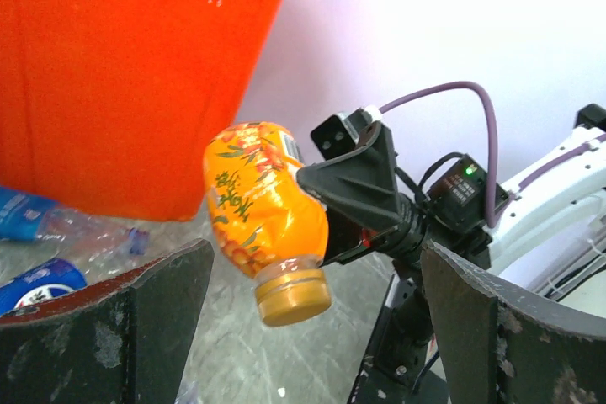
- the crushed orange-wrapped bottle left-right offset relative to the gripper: 1 in left.
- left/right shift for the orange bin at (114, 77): 8 in left.
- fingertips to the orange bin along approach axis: 10 in.
